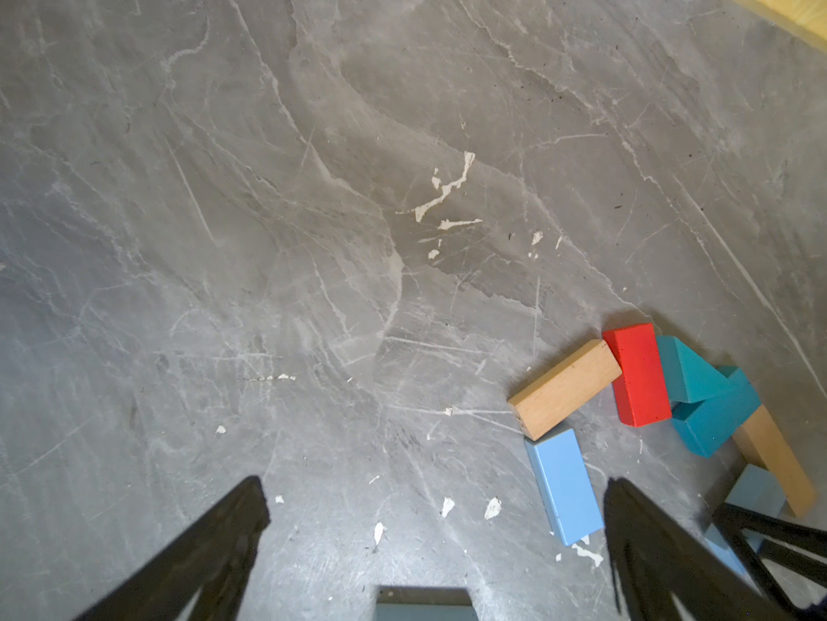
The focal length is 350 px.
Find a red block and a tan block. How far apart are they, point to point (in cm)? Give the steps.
Red block: at (639, 391), depth ≈ 22.9 cm
Tan block: at (580, 376), depth ≈ 22.3 cm
Offset in the image plane ≈ 4.3 cm
Depth offset = 22.9 − 22.3 = 0.6 cm
Total distance = √(offset in the image plane² + depth offset²) = √(4.3² + 0.6²) = 4.3 cm
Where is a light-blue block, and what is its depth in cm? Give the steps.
Location: (570, 505)
Opposite edges: (540, 493), (588, 477)
Apparent size = √((588 − 540)² + (493 − 477)²) = 51 px
Real size ≈ 3.1 cm
Depth = focal length × real size ÷ apparent size = 350 × 3.1 ÷ 51 = 21.3 cm
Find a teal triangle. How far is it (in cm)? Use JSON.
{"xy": [694, 382], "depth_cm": 22.0}
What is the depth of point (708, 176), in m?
0.274
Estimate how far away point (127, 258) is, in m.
0.194
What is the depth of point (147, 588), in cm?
6.0
